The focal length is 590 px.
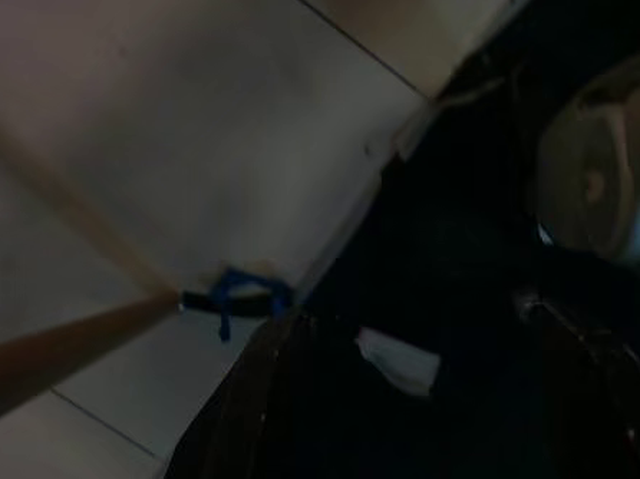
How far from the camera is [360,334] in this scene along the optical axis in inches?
21.99

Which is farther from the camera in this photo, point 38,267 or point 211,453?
point 38,267

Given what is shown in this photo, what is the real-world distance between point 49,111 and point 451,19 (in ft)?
1.255

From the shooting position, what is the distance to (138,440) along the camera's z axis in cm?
61.6

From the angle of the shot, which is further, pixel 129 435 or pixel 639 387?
pixel 129 435

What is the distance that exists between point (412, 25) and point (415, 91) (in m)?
0.056

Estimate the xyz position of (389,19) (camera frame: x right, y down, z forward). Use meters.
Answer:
(0.061, -0.192, 0.506)

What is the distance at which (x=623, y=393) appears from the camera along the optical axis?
0.077m

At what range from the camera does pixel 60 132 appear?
0.574m

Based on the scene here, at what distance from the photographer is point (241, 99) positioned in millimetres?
539

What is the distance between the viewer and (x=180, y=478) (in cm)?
7.2

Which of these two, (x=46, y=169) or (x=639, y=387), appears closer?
(x=639, y=387)

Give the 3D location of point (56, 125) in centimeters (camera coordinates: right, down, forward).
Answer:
(-24.9, -10.9, 57.4)

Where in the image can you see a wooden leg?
(16, 372)

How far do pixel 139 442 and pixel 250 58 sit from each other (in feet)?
1.313

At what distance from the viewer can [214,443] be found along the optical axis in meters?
0.075

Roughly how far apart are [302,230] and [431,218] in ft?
0.393

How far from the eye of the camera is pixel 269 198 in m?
0.550
